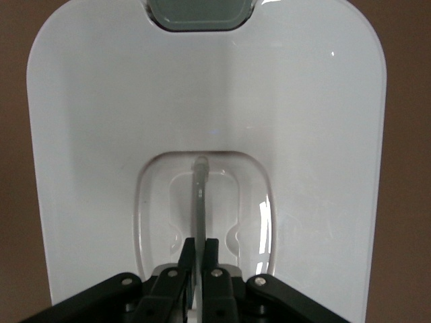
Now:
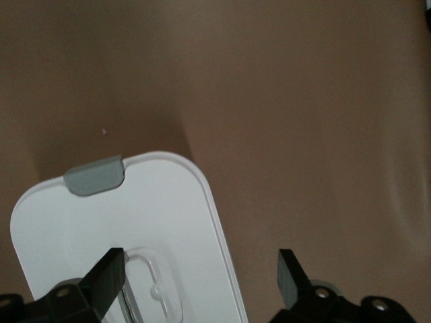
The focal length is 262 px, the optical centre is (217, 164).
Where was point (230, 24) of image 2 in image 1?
out of view
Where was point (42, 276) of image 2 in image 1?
[63, 156]
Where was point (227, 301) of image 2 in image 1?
[351, 288]
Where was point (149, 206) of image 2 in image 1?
[280, 81]
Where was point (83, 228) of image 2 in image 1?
[152, 89]
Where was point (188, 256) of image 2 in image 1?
[313, 193]
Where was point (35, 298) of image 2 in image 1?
[43, 190]
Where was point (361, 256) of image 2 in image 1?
out of view
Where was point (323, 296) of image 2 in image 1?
on the gripper
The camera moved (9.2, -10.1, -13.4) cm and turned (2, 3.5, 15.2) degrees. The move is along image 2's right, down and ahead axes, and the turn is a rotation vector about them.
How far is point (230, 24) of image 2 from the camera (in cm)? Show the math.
In image 1: out of view, so can't triangulate
Depth by eye: about 42.2 cm
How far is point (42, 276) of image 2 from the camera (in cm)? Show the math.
In image 1: (63, 156)
Lens distortion: small
Corrected for the turn = (63, 156) rotated by (-2, -3.5, -15.2) degrees = (45, 209)
Parallax in y = 209 - 276 = -67 px
Pixels from centre = 209 - 164 = 45 px
Depth = (focal length * move down - pixels from centre * move ahead) / parallax = (262 * (-10.1) - 45 * (-13.4)) / (-67) = (-2646.2 - (-603)) / (-67) = -2043.2 / (-67) = 30.5 cm
